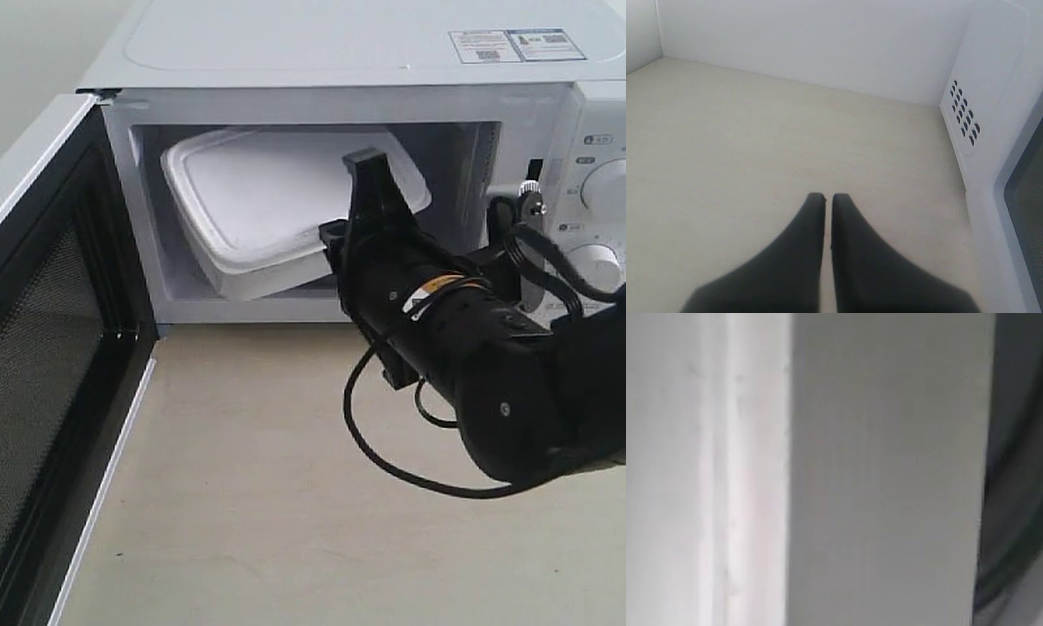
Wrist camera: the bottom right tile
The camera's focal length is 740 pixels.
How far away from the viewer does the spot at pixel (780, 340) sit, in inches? Roughly 4.5 in
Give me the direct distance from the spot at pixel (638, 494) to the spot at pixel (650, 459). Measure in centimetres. Roughly 1.0 cm
